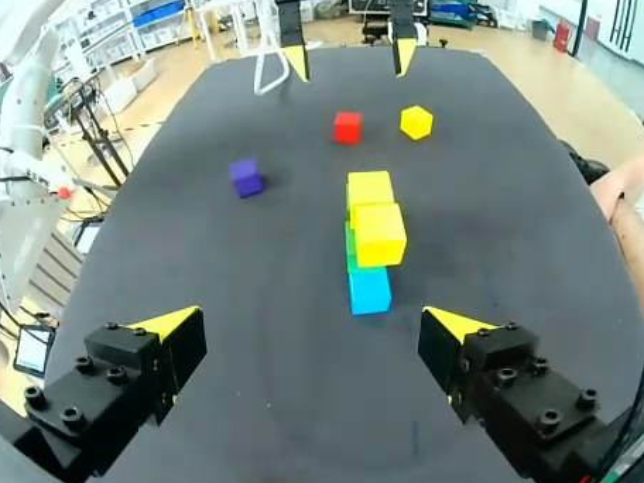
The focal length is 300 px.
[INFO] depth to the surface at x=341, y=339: 23.3 centimeters
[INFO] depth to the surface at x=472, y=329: 7.9 centimeters
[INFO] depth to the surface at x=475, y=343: 6.7 centimeters
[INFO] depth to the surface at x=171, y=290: 27.0 centimeters
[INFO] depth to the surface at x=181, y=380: 8.4 centimeters
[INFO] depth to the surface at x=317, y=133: 38.9 centimeters
